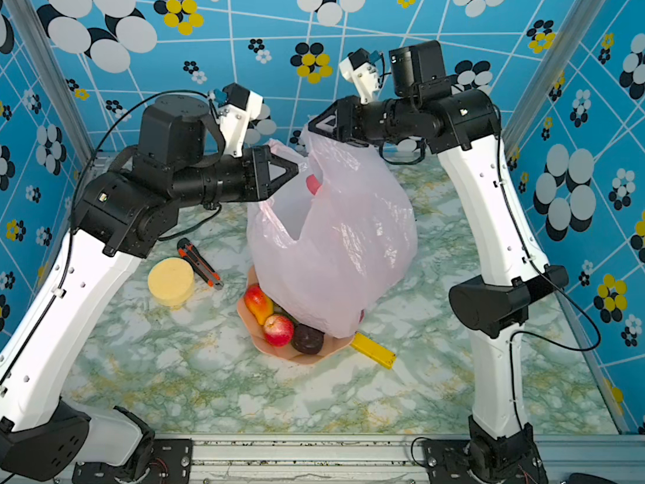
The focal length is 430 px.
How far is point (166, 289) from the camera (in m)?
0.938
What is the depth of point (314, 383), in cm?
84.0
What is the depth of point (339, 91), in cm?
111.3
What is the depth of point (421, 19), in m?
0.961
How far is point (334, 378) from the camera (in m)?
0.850
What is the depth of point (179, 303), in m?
0.947
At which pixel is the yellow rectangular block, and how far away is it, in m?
(378, 353), 0.867 m
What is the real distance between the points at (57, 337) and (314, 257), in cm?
33.5
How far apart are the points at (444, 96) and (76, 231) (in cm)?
47.9
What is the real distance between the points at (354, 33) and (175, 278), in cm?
68.4
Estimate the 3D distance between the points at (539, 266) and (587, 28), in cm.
70.5
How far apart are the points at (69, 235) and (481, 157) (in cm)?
46.8
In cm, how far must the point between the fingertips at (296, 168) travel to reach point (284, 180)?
3.2
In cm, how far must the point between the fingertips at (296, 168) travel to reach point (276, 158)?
4.4
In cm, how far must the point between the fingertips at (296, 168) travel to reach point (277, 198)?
5.5
